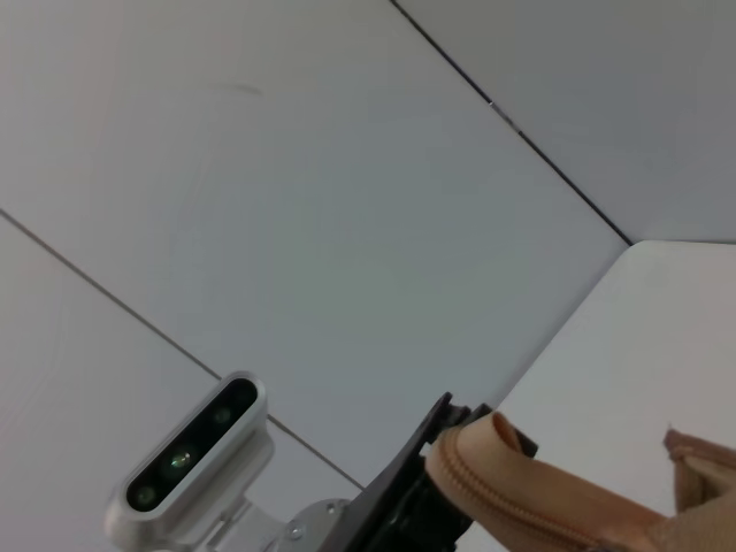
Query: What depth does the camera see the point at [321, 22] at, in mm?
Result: About 693mm
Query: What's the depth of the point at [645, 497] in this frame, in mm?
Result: About 515mm
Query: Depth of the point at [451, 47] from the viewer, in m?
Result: About 0.720m
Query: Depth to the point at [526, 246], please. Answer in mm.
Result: About 770mm
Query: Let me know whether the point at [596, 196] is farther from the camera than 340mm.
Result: Yes
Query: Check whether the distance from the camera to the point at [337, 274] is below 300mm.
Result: No
